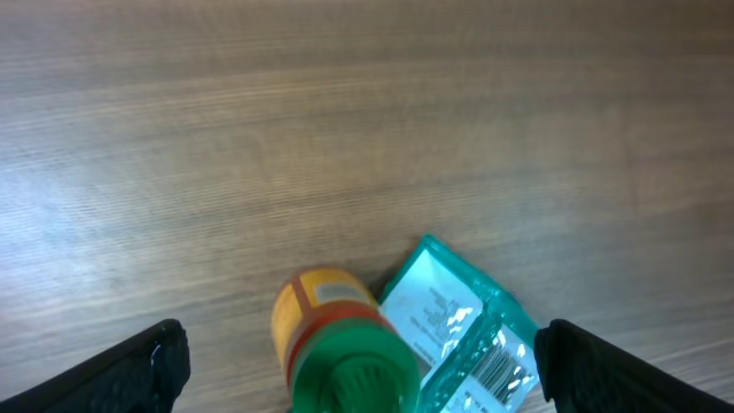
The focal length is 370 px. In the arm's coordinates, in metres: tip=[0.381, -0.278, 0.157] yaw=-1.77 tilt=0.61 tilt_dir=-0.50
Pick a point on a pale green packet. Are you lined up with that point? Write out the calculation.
Pale green packet: at (460, 320)
Where the gripper would land if lowered vertically: (317, 283)
Error right in the image ≈ 0.100 m
Error up in the image ≈ -0.025 m
Image right, in the arm's axes = (cos(yaw), sin(yaw)) = (cos(-1.77), sin(-1.77)) = (-0.198, -0.980)
Image up, in the arm's axes = (-sin(yaw), cos(yaw)) = (0.980, -0.198)
Move = error right * image right + error up * image up = 0.100 * (-0.198, -0.980) + (-0.025) * (0.980, -0.198) = (-0.044, -0.093) m
New position = tip + move = (0.381, -0.278) + (-0.044, -0.093) = (0.337, -0.371) m
Length of the move = sqrt((-0.044)^2 + (-0.093)^2) = 0.103 m
Lined up (within 0.02 m)? 0.103 >= 0.02, so no
